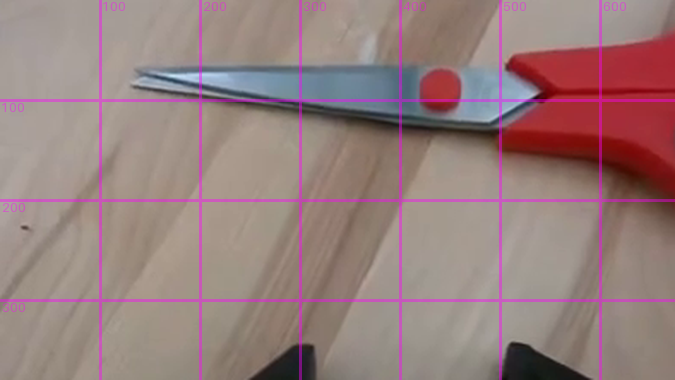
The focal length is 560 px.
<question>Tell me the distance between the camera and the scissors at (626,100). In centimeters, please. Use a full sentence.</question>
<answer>The scissors at (626,100) have a depth from the camera of 11.6 centimeters.</answer>
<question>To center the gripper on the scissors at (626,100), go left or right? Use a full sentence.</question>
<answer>The side of the gripper that the scissors at (626,100) is on is the right.</answer>
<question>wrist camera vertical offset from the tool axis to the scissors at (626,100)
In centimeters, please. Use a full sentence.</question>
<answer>To line the gripper up with the scissors at (626,100) in its own frame, it must move 4.9 centimeters up.</answer>
